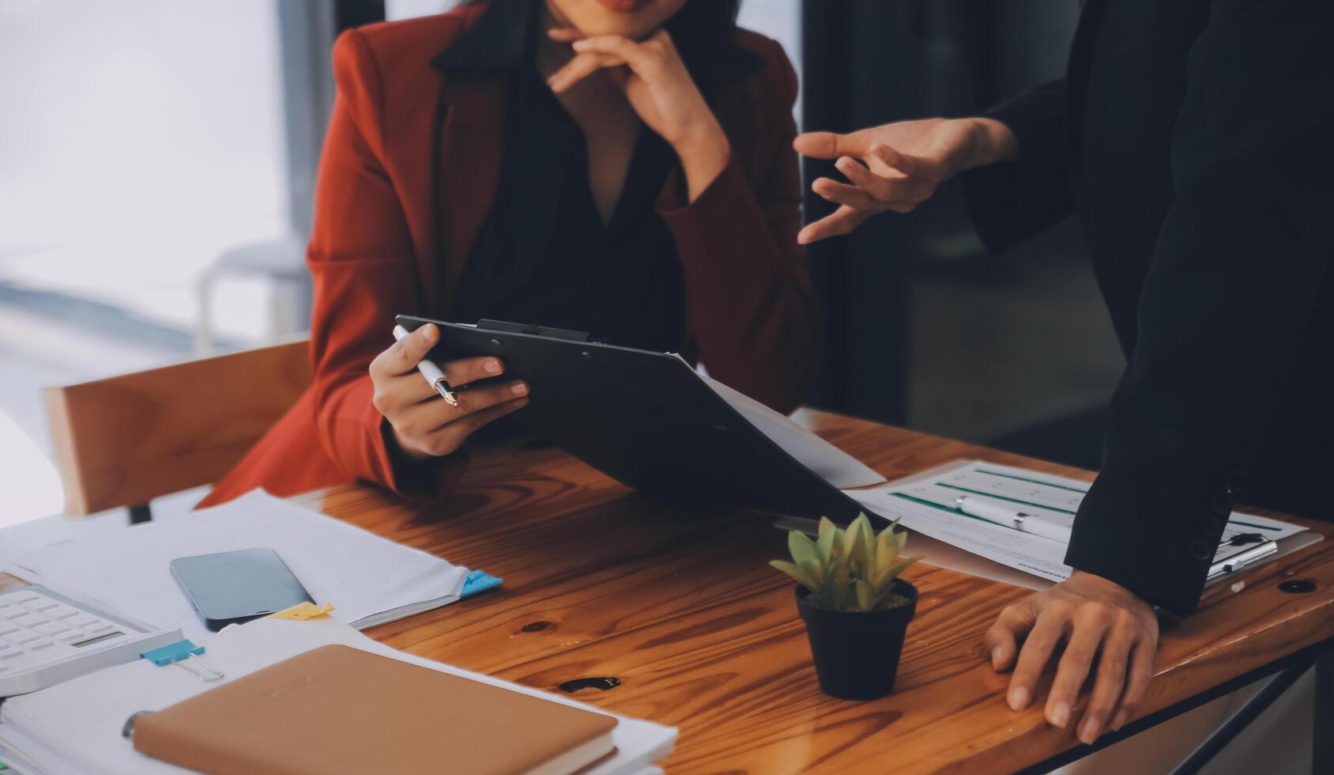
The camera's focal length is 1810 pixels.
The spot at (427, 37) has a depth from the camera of 145.8 centimeters.
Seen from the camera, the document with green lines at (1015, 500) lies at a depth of 118.8 centimeters.
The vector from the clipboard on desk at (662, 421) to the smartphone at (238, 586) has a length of 26.9 centimeters.
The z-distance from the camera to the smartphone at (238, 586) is 106.2 centimeters.
